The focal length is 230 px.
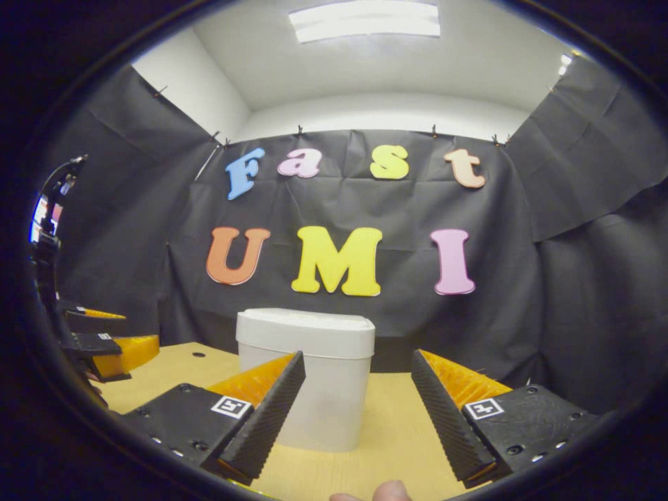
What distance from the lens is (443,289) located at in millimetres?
748

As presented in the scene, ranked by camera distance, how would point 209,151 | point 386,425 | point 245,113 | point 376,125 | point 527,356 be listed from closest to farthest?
point 386,425 < point 527,356 < point 209,151 < point 376,125 < point 245,113

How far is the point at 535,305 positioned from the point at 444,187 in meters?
0.71

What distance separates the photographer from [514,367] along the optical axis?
21.42 inches

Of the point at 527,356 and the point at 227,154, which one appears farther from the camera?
the point at 227,154

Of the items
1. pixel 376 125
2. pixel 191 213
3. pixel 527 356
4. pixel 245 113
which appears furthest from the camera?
pixel 245 113

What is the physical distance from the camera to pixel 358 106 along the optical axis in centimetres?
177.4

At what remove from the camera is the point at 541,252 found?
23.60 inches

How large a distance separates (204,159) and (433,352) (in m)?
1.78

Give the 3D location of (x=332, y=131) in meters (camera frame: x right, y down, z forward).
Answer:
(-0.030, -0.820, 1.165)

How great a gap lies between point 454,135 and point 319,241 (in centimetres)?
100.6

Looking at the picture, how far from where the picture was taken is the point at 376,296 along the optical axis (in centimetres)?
81.1

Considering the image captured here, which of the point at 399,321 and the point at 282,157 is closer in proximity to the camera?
the point at 399,321

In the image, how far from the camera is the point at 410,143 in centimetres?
101.7

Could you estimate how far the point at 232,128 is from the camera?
6.262 ft

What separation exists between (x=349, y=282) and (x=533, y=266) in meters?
0.78

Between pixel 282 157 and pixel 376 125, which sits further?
pixel 376 125

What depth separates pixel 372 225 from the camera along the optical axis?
90.5 cm

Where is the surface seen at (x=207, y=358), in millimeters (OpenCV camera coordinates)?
(-513, 457, 661)

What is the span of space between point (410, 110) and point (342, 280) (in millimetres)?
1926

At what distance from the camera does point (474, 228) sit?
76.9 cm

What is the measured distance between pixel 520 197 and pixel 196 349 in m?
1.61

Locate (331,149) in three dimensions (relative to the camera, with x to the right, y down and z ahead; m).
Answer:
(-0.029, -0.629, 1.109)
